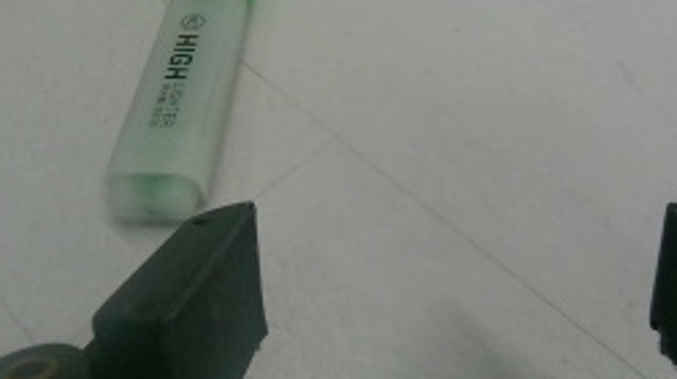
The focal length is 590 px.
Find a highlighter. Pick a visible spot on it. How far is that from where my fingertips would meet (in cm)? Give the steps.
Where the fingertips would meet: at (451, 242), depth ≈ 11.2 cm
Highlighter: at (185, 71), depth ≈ 16.6 cm
Ahead = object depth - fingertip depth = 16.6 - 11.2 = 5.4 cm
Right of the fingertips ≈ -7.1 cm
Down from the fingertips ≈ -4.5 cm
Distance = √(ahead² + right² + down²) = √(5.4² + (-7.1)² + (-4.5)²) = 10.0 cm
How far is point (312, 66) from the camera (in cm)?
19.1
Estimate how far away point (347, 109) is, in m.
0.182
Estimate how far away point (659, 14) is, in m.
0.214
